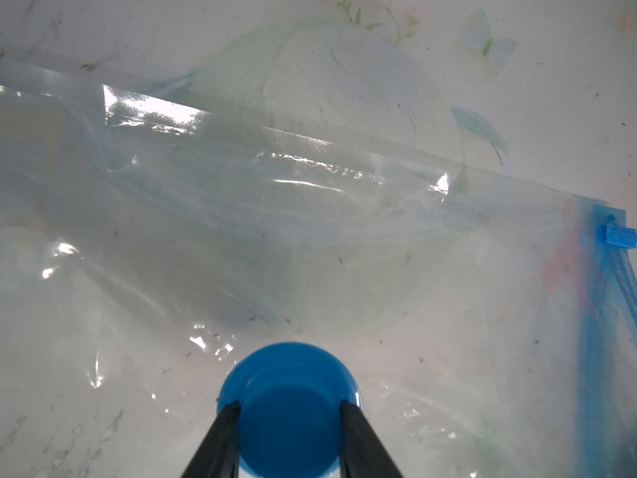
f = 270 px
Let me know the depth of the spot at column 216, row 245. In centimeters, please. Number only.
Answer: 14.8
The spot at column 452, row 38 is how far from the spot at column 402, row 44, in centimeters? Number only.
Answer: 4.1
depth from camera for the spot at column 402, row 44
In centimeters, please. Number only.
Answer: 19.3
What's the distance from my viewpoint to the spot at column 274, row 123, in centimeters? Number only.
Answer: 16.3
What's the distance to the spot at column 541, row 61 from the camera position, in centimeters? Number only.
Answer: 22.7
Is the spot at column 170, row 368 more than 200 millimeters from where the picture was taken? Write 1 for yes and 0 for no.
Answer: 0
